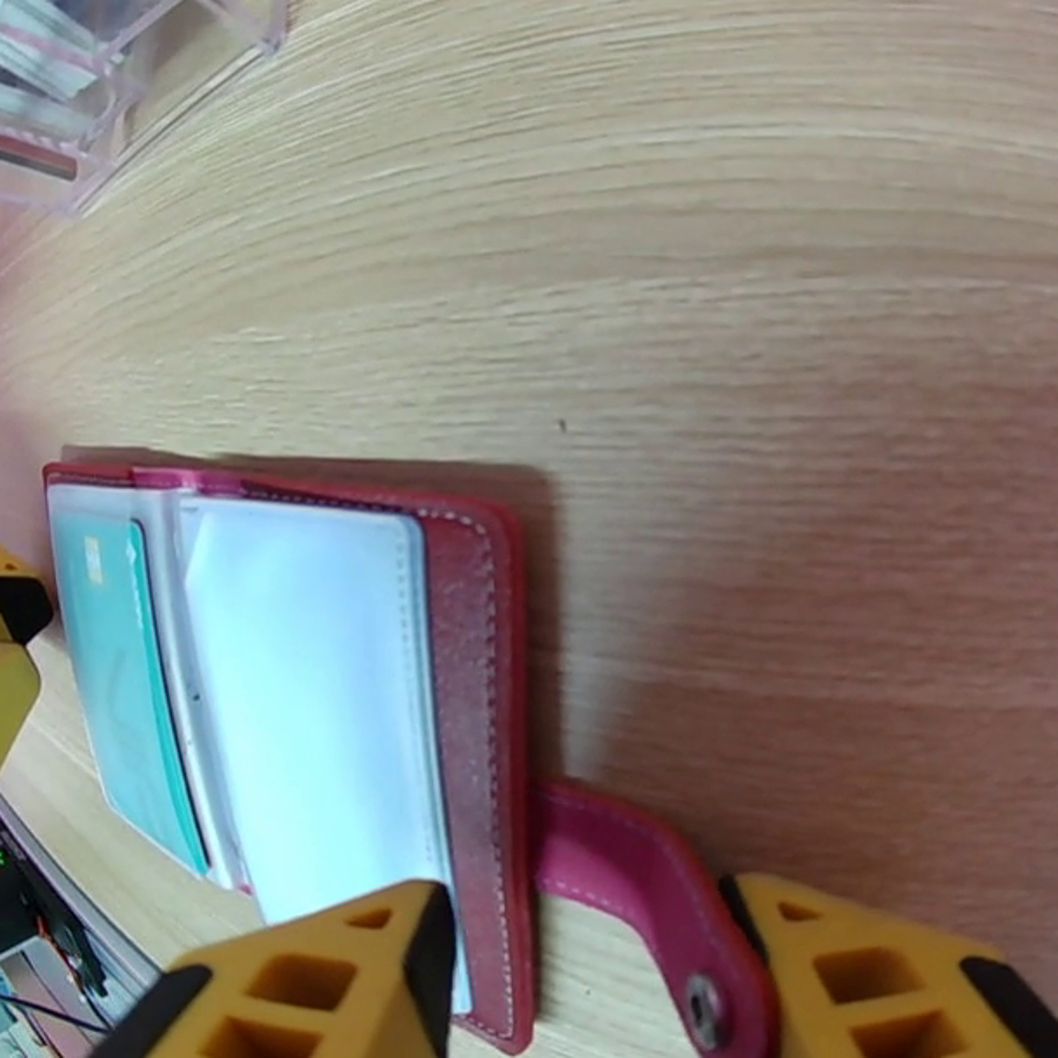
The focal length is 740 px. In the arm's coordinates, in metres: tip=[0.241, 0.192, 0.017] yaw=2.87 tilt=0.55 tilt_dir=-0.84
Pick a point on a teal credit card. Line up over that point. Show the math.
Teal credit card: pixel (100, 552)
Where the gripper would land: (615, 885)
Offset right in the picture ≈ -0.123 m
Offset up in the picture ≈ 0.039 m
Picture right, in the arm's axes = (cos(yaw), sin(yaw)) = (cos(2.87), sin(2.87)) = (-0.963, 0.268)
Picture up, in the arm's axes = (-sin(yaw), cos(yaw)) = (-0.268, -0.963)
Move = offset right * picture right + offset up * picture up = -0.123 * (-0.963, 0.268) + 0.039 * (-0.268, -0.963) = (0.108, -0.071) m
New position = tip + move = (0.241, 0.192) + (0.108, -0.071) = (0.349, 0.121) m
Distance to move = sqrt(0.108^2 + (-0.071)^2) = 0.129 m
Lined up to begin with (within 0.02 m)? 0.129 >= 0.02, so no
